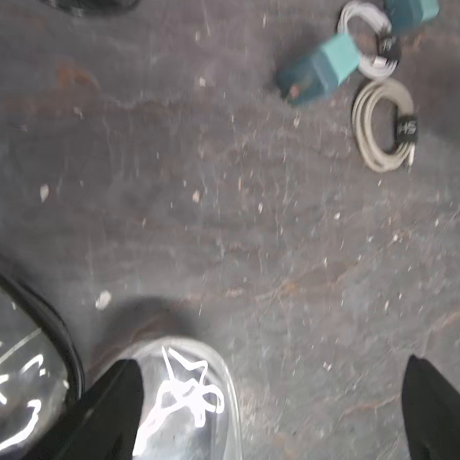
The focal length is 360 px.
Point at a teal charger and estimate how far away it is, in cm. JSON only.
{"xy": [314, 77], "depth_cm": 23.5}
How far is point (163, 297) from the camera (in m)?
0.207
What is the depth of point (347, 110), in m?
0.302
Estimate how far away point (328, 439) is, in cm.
26.1
